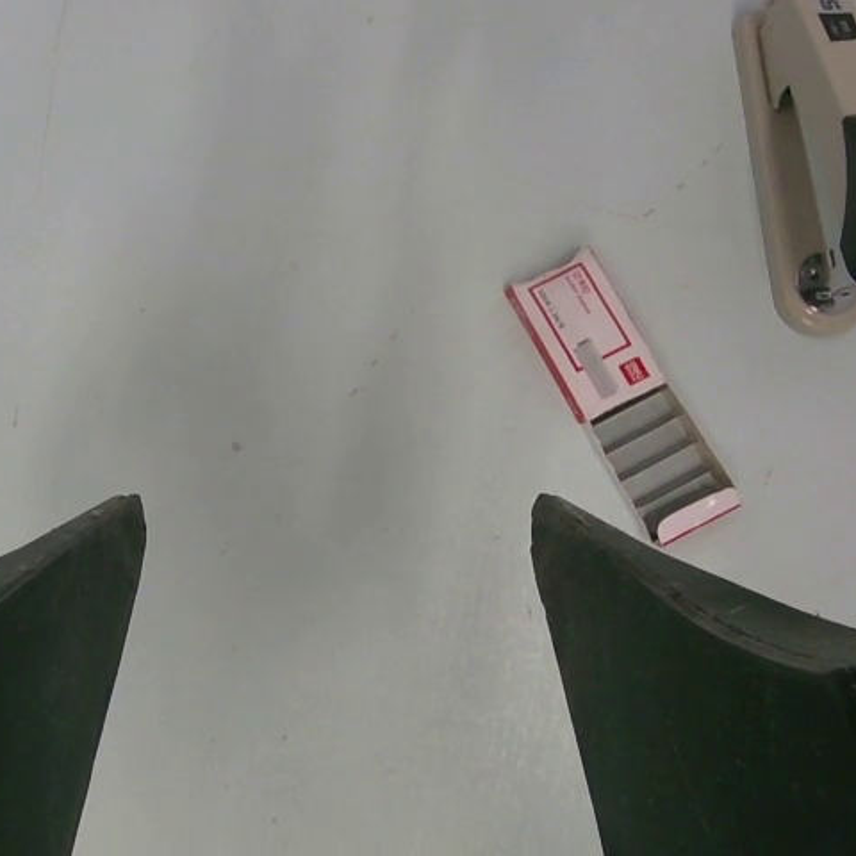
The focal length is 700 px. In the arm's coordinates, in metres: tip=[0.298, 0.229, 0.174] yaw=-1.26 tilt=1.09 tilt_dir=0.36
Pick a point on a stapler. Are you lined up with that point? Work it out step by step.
Stapler: at (821, 98)
Where the gripper would land if it went straight down: (373, 544)
Gap right in the image ≈ 0.183 m
Gap up in the image ≈ 0.171 m
Image right, in the arm's axes = (cos(yaw), sin(yaw)) = (cos(-1.26), sin(-1.26)) = (0.306, -0.952)
Image up, in the arm's axes = (-sin(yaw), cos(yaw)) = (0.952, 0.306)
Move = gap right × image right + gap up × image up = 0.183 × (0.306, -0.952) + 0.171 × (0.952, 0.306) = (0.219, -0.122) m
Target = tip + move = (0.298, 0.229) + (0.219, -0.122) = (0.517, 0.107) m
Distance to move = √(0.219² + (-0.122)²) = 0.251 m
Lined up (within 0.02 m)? 0.251 ≥ 0.02, so no
